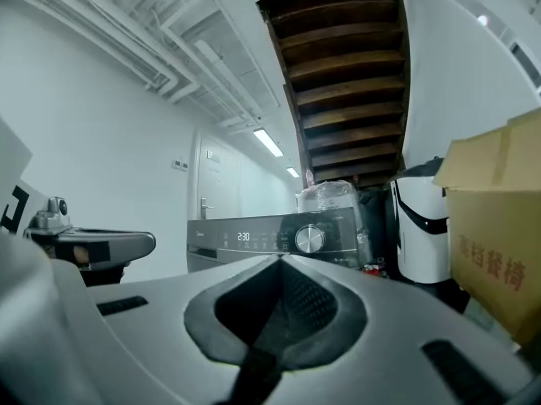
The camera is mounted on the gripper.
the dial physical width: 61 mm
